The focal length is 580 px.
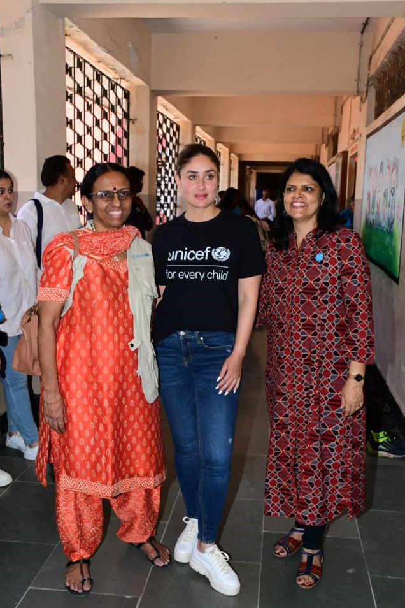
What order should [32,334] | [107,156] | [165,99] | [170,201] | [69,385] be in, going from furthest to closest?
1. [170,201]
2. [165,99]
3. [107,156]
4. [32,334]
5. [69,385]

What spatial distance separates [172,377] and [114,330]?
27 cm

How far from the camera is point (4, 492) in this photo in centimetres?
280

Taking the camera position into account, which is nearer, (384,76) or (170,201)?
(384,76)

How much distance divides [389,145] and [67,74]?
108 inches

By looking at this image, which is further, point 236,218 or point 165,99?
point 165,99

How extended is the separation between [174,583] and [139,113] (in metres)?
5.59

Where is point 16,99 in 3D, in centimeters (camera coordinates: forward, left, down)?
(357, 114, -126)

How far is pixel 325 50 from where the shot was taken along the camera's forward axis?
6277 millimetres

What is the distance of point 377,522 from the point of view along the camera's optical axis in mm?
2619

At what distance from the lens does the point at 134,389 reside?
2.04 metres

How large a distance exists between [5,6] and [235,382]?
9.47 ft

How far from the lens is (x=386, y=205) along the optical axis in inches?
173

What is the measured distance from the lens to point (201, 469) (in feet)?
7.01

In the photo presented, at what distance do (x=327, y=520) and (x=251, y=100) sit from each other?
8622 millimetres

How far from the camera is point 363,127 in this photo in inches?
240

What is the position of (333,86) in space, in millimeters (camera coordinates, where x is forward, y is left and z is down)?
(6297, -1420, -2348)

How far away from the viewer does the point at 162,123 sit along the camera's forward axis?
28.0 feet

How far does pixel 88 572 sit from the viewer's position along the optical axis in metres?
2.12

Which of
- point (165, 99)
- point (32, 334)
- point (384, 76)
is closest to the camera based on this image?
point (32, 334)

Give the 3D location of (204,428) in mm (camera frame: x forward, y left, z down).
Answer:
(2052, -8, 442)

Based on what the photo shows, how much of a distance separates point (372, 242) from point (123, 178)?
3.46 m

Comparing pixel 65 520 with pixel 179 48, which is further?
pixel 179 48
